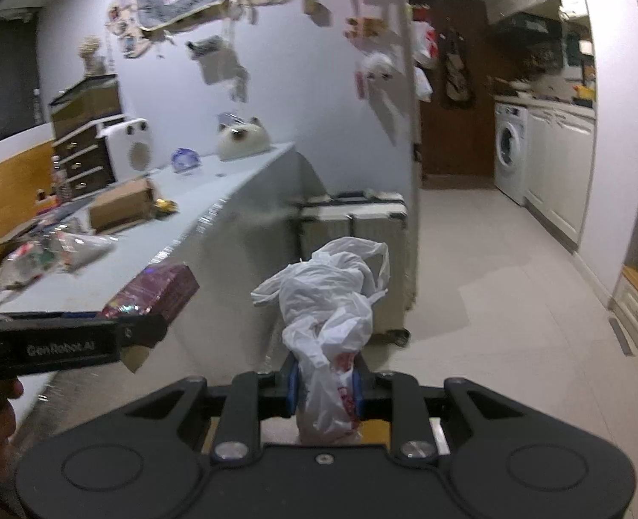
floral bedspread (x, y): no floral bedspread in this image
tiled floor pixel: (490, 325)
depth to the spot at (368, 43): 85.6 cm
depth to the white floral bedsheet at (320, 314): no white floral bedsheet in view
